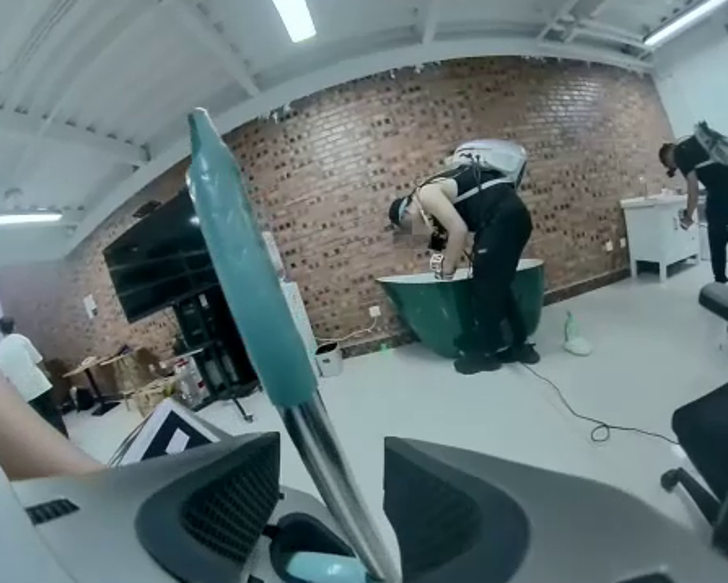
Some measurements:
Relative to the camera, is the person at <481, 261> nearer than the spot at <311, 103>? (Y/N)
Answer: Y
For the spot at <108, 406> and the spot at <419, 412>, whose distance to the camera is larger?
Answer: the spot at <108, 406>
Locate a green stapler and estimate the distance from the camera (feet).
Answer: not found
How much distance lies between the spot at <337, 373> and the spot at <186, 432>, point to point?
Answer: 6.5 ft
